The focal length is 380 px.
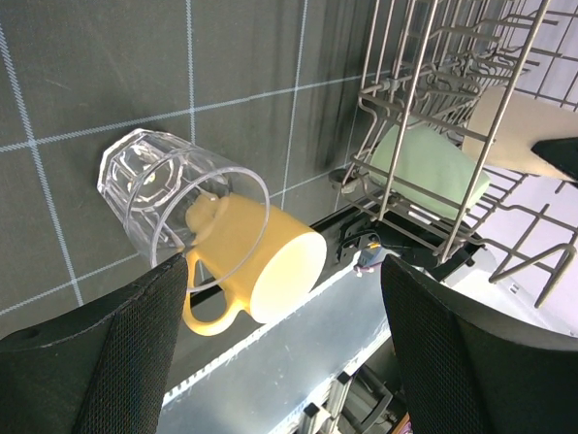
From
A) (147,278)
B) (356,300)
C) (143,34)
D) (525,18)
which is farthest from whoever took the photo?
(356,300)

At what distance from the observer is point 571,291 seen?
28.36 inches

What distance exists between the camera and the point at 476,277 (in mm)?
499

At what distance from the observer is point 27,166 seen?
21.6 centimetres

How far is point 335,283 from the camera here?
616mm

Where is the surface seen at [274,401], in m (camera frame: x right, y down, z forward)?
(-0.025, 0.326, 0.673)

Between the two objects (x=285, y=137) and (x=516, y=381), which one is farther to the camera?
(x=285, y=137)

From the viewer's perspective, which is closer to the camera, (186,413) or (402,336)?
(402,336)

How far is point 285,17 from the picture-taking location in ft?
0.97

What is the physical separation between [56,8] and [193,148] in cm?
9.6

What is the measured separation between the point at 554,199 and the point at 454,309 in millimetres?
746

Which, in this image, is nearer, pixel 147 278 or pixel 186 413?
pixel 147 278

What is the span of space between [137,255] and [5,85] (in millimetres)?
152

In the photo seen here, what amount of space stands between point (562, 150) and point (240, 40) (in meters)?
0.32

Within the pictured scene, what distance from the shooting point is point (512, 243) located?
77.7cm

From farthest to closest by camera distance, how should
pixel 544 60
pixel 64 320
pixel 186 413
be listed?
pixel 544 60
pixel 186 413
pixel 64 320

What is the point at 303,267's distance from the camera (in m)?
0.29

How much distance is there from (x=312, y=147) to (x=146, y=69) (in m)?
0.20

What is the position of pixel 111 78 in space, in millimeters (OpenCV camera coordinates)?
(-106, -83, 225)

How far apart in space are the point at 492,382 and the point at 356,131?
0.41 metres

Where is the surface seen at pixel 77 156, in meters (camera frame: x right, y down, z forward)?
(-0.131, -0.037, 0.234)

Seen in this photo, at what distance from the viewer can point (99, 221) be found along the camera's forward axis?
0.27m

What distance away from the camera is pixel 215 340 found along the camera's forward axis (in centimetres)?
43.8
